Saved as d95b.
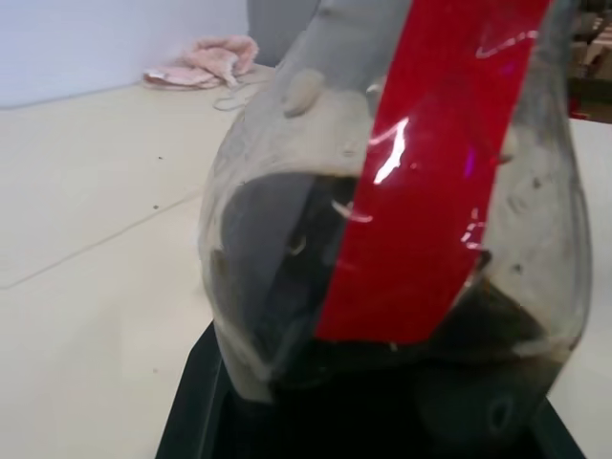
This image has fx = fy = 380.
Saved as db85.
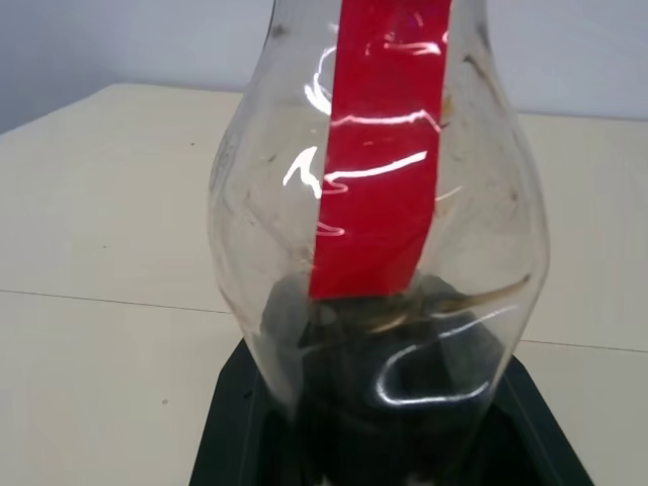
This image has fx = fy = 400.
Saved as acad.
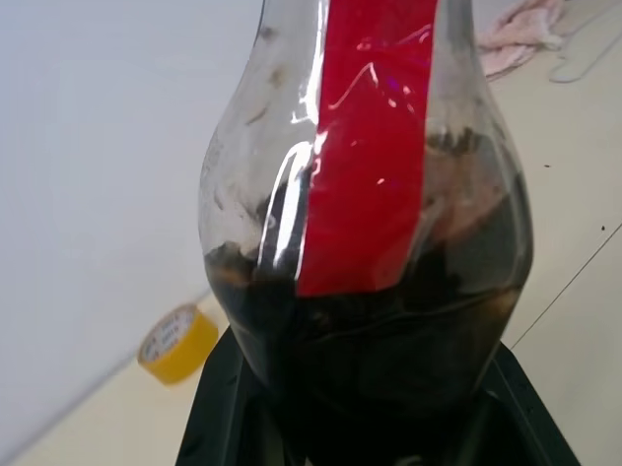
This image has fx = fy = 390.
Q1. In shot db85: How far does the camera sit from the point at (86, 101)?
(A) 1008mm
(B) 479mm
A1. B

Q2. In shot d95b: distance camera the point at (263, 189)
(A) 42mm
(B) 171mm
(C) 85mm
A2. C

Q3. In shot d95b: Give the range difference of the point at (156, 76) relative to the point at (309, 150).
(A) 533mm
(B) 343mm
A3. A

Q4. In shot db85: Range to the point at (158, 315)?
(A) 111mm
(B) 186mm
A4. B

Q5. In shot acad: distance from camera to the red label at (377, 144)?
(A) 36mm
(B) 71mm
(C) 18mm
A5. B

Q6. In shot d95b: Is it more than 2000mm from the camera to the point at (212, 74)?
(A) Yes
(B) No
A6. B

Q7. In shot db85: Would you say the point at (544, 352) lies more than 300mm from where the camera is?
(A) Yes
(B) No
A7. B

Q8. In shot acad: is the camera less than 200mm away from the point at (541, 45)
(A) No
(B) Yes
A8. A

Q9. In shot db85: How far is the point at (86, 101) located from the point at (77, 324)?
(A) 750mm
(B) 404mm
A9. B

